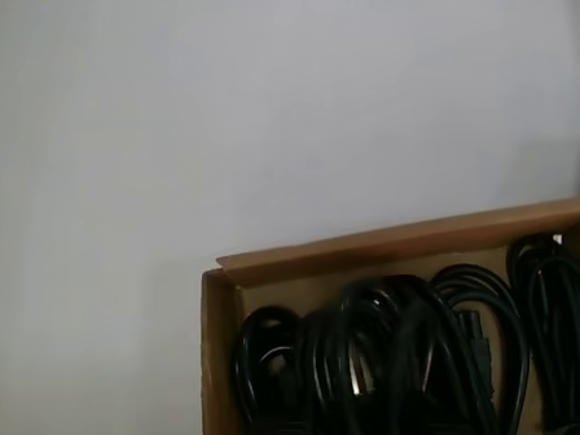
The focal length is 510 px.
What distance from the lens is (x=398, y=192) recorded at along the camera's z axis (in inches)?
11.02

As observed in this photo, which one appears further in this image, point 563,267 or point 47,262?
point 47,262

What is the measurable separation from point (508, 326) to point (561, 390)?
0.122ft

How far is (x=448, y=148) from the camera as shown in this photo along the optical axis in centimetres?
28.4

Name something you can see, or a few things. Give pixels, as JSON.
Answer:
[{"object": "black cables", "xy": [438, 381]}]

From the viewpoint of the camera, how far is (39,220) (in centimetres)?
29.1

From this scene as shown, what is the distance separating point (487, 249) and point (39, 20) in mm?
300

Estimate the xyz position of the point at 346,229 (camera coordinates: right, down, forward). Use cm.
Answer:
(3.1, 0.7, 27.8)

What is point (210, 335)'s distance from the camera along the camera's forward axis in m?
0.225

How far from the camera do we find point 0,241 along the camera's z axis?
28.9 cm

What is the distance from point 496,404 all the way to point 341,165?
14.8 centimetres

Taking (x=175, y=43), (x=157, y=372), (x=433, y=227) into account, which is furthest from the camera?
(x=175, y=43)

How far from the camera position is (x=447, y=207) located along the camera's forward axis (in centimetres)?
27.6

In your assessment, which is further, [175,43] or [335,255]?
[175,43]

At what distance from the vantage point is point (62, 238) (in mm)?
287

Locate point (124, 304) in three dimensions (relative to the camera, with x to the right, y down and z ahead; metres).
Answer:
(-0.087, 0.046, 0.277)

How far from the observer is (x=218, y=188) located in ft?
0.950

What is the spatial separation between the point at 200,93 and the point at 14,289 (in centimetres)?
14.7
